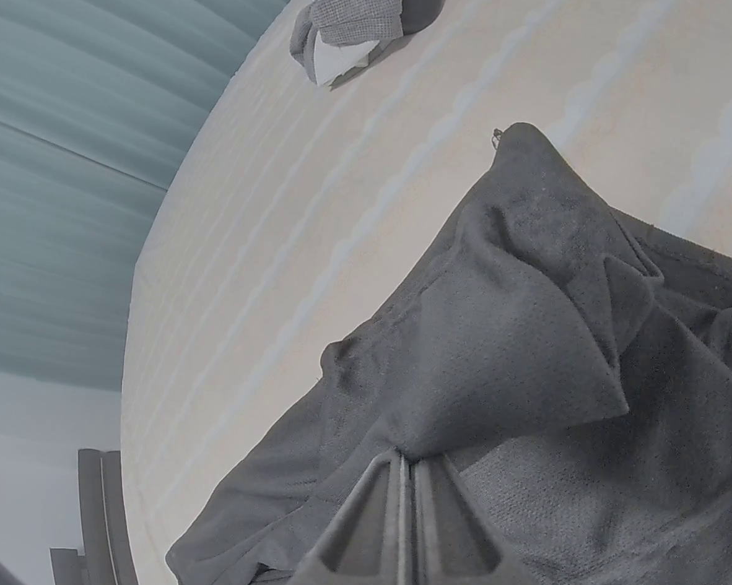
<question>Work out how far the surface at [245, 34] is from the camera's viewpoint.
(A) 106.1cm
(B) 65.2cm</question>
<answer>(A) 106.1cm</answer>
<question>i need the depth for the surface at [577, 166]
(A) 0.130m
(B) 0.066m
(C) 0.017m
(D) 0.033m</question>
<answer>(A) 0.130m</answer>
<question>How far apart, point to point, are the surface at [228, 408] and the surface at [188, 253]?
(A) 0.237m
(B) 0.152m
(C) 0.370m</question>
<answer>(C) 0.370m</answer>
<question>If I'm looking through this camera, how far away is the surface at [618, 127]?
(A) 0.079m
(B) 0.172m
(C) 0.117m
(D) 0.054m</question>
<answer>(C) 0.117m</answer>
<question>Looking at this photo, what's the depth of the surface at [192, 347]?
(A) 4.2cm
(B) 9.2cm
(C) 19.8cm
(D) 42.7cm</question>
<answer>(D) 42.7cm</answer>
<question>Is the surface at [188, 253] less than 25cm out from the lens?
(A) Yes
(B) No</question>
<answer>(B) No</answer>
